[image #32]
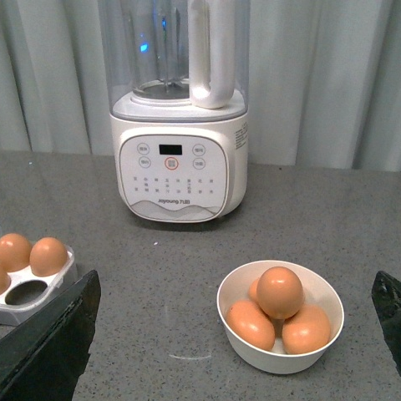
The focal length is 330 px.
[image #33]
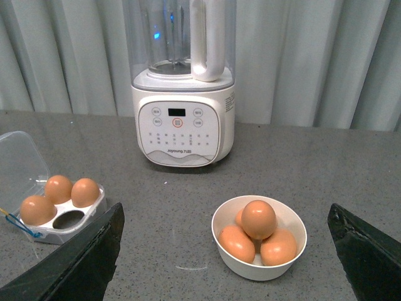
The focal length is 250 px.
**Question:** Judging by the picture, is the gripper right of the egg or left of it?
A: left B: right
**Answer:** A

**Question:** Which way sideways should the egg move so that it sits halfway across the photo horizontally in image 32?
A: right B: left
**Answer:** B

